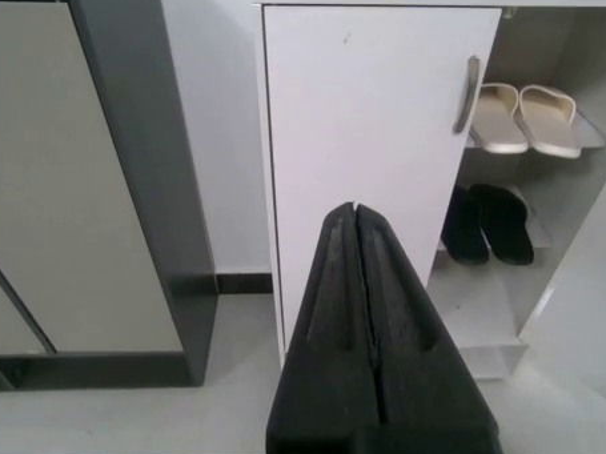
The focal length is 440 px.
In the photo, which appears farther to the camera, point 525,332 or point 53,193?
point 525,332

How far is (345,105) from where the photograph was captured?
19.08 inches

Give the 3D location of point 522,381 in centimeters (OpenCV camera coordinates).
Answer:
(45.4, 31.9, 86.8)

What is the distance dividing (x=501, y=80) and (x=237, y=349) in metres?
0.730

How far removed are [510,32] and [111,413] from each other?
3.212ft

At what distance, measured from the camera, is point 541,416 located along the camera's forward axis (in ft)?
2.698

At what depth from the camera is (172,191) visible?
0.709 meters

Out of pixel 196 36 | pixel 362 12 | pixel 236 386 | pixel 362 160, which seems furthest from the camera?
pixel 236 386

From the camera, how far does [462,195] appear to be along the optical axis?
2.498ft

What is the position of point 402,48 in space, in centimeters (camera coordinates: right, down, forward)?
(10.3, -18.2, 44.4)

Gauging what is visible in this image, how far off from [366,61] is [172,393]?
72.5 cm

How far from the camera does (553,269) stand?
2.252 ft

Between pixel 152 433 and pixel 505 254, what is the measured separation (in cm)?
70.2

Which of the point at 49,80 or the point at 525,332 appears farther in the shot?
the point at 525,332

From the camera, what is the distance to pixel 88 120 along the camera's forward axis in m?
0.493

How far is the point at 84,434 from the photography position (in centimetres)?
80.9

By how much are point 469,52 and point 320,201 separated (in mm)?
243

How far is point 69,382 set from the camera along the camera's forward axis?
869 mm

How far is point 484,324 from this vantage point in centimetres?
82.4

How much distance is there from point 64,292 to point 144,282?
0.126m

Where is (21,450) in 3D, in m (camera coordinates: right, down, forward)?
(-0.499, 0.398, 0.777)

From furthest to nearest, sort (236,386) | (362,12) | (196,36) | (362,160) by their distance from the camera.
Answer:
1. (236,386)
2. (196,36)
3. (362,160)
4. (362,12)

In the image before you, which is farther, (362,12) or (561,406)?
(561,406)
